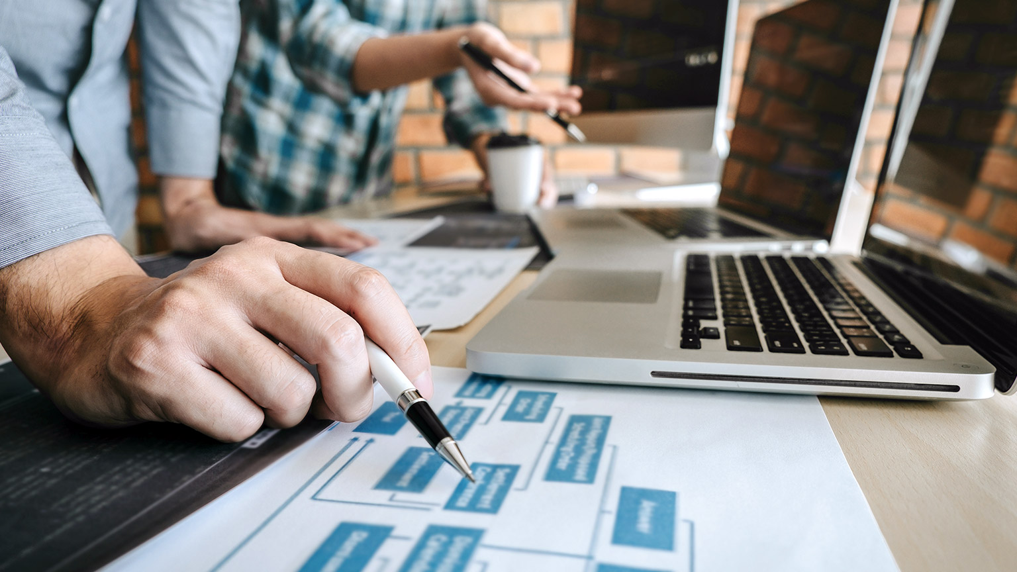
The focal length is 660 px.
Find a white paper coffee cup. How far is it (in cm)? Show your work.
Location: (514, 173)
Opposite edges: (512, 212), (519, 136)
Apparent span = √((519 − 512)² + (212 − 136)²) = 76 px
Real span ≈ 8.4 cm
Distance = focal length × real span / apparent span = 660 × 8.4 / 76 = 72.9 cm
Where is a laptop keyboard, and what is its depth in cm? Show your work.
Location: (780, 318)
Opposite edges: (684, 289), (920, 352)
Apparent span = √((920 − 684)² + (352 − 289)²) = 244 px
Real span ≈ 11.9 cm
Distance = focal length × real span / apparent span = 660 × 11.9 / 244 = 32.2 cm
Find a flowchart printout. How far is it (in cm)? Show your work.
Location: (549, 490)
Opposite edges: (116, 563), (848, 477)
Apparent span = √((848 − 116)² + (563 − 477)²) = 737 px
Real span ≈ 24.1 cm
Distance = focal length × real span / apparent span = 660 × 24.1 / 737 = 21.6 cm
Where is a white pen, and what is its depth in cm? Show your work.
Location: (415, 408)
Opposite edges: (364, 338), (474, 481)
Apparent span = √((474 − 364)² + (481 − 338)²) = 180 px
Real span ≈ 6.6 cm
Distance = focal length × real span / apparent span = 660 × 6.6 / 180 = 24.2 cm
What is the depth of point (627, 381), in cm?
27.9
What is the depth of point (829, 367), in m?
0.262
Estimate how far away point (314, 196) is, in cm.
94.0
